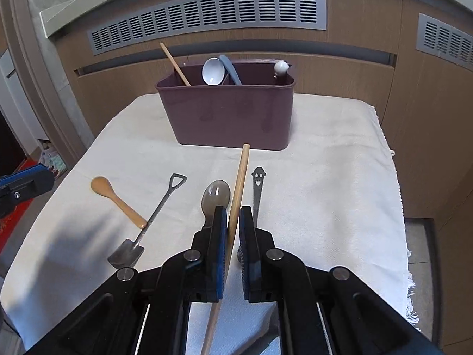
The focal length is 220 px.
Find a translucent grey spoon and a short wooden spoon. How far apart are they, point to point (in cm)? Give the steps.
Translucent grey spoon: pixel (216, 194), depth ≈ 25.4 cm
Short wooden spoon: pixel (116, 200), depth ≈ 27.6 cm
Gap across the image ≈ 14.7 cm
Depth gap = 27.6 − 25.4 = 2.2 cm
Distance = √(gap across the image² + depth gap²) = √(14.7² + 2.2²) = 14.9 cm
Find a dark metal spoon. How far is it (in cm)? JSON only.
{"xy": [256, 189], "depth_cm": 26.5}
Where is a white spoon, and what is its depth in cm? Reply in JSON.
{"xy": [213, 71], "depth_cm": 31.2}
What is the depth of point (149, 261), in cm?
20.7
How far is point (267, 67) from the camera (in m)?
0.297
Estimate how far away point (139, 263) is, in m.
0.205
